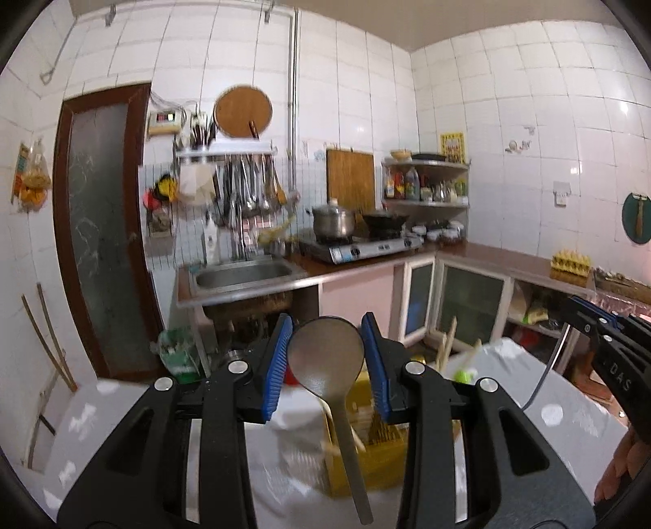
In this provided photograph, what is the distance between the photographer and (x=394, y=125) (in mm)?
1952

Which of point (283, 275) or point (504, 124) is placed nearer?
point (283, 275)

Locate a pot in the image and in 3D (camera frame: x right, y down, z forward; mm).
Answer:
(332, 222), at (36, -196, 1336)

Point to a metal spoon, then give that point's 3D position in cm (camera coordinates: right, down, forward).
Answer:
[328, 358], at (0.1, 4.3, 10.3)

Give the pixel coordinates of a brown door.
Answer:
(102, 228)

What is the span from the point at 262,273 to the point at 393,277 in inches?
30.30

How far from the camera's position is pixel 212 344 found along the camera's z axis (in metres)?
1.457

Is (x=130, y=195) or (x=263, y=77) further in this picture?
(x=263, y=77)

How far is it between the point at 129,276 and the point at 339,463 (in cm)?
150.5

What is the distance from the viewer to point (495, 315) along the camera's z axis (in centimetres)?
125.2

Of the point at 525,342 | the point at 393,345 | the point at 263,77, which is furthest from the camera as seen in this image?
the point at 263,77

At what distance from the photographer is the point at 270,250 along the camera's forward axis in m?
1.511

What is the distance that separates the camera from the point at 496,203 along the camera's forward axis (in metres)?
1.629

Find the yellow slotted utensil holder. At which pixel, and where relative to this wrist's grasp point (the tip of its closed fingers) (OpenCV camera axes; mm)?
(379, 456), offset (54, 165, 61)

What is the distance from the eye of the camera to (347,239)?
4.620 feet

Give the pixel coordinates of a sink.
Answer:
(244, 277)

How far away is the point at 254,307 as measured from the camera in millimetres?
1062

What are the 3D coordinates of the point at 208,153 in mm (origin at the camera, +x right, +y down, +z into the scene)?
(-633, -571, 1168)

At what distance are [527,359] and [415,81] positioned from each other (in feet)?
8.562

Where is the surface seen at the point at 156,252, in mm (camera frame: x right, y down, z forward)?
(-965, -35, 1208)

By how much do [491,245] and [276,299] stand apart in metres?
1.715

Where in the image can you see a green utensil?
(462, 372)

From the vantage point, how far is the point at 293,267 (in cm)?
125.8
